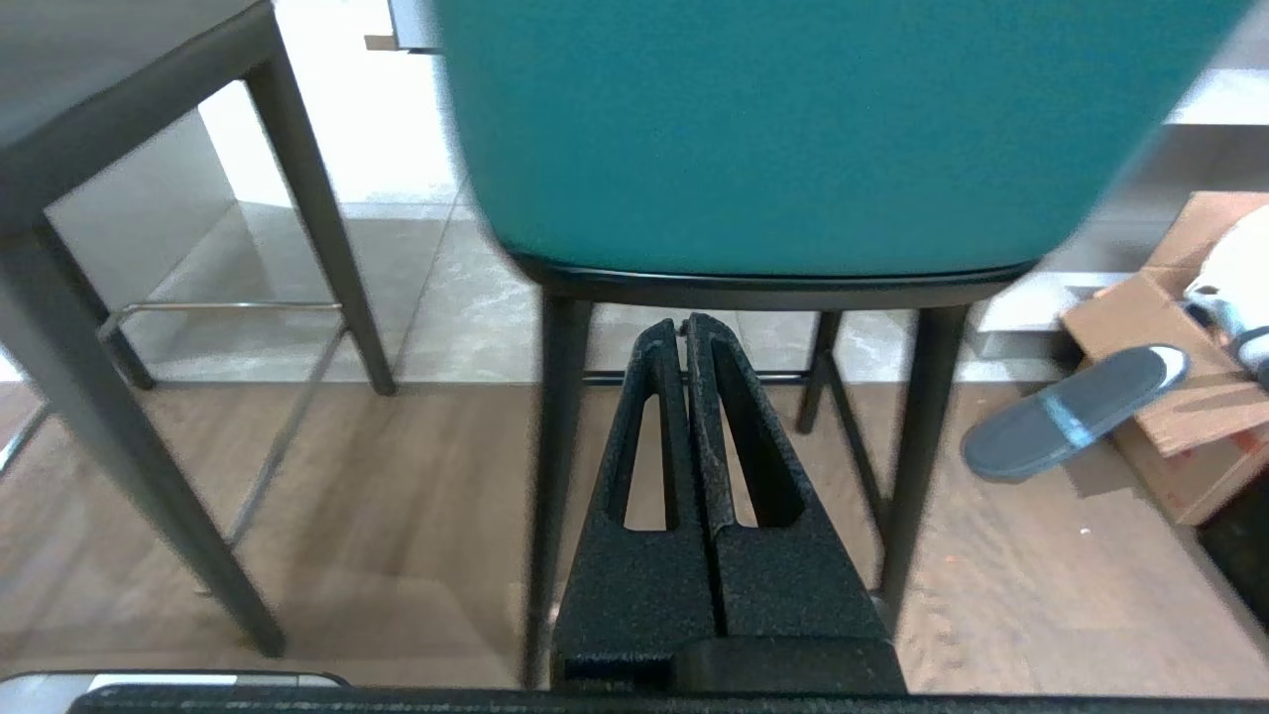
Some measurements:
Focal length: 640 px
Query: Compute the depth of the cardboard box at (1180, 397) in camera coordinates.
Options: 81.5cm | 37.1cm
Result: 81.5cm
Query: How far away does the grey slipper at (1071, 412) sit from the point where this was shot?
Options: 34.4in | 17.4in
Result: 34.4in
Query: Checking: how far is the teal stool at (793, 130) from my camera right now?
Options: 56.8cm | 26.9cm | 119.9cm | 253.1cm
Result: 26.9cm
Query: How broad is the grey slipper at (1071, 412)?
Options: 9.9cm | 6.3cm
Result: 9.9cm
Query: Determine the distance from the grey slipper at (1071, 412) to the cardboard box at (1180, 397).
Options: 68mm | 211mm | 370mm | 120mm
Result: 120mm
